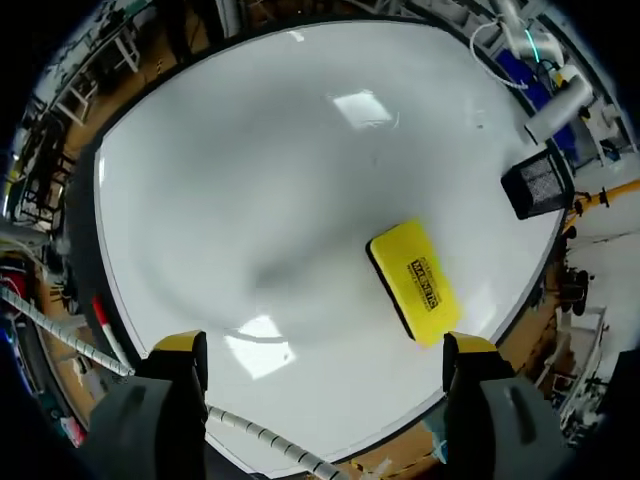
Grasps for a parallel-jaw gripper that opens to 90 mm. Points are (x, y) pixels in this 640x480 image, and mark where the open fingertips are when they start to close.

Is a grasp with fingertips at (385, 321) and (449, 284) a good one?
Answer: Yes

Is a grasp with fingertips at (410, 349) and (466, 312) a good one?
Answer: No

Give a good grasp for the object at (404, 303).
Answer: [[378, 315], [446, 272]]

